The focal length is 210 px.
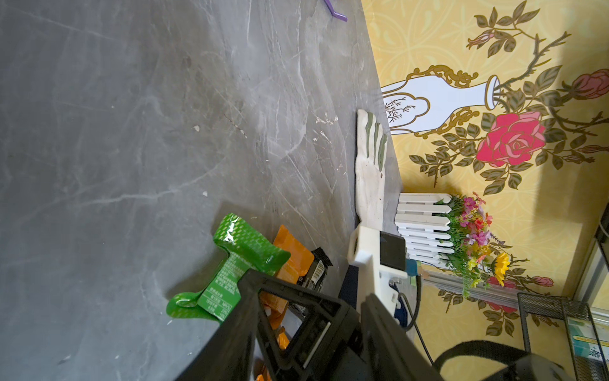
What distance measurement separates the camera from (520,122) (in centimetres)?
43.2

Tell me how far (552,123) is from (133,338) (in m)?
0.683

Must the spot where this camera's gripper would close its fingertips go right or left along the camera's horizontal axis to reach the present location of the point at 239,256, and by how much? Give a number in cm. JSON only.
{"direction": "left", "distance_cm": 5.7}

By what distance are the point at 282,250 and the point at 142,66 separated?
171mm

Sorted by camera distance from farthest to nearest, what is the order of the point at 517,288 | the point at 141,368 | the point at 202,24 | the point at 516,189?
the point at 517,288 > the point at 516,189 > the point at 202,24 > the point at 141,368

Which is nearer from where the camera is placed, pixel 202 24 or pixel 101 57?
pixel 101 57

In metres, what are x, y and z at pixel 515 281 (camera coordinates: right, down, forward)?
(0.678, 0.293, 0.686)

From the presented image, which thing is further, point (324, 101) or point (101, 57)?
point (324, 101)

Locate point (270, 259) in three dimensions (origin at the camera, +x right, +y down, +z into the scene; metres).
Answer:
(-0.033, 0.066, 0.201)

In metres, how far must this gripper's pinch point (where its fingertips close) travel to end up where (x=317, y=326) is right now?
0.074

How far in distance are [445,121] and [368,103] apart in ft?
0.695

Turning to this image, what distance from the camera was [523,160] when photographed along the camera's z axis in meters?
0.470

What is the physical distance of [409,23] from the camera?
41.6 cm

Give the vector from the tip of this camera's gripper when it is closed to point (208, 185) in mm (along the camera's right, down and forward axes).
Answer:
(-82, -50, 83)

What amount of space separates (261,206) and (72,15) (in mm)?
174

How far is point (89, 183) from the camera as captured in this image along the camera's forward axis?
12.5cm

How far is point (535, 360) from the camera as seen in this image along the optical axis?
4.68 inches

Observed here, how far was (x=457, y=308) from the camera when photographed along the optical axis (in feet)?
2.494

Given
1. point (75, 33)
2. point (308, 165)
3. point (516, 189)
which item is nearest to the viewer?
point (75, 33)

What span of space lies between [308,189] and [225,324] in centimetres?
21.3

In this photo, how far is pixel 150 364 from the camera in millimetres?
147

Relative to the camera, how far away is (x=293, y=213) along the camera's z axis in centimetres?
25.8

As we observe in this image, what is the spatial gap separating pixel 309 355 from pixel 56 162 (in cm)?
18.3

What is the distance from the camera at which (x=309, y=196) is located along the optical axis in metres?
0.283

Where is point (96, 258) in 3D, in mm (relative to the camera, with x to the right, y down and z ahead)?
(-125, 41, 127)

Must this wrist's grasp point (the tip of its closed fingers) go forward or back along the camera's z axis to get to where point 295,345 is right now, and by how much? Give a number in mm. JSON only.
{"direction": "forward", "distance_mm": 51}

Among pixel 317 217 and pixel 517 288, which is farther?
pixel 517 288
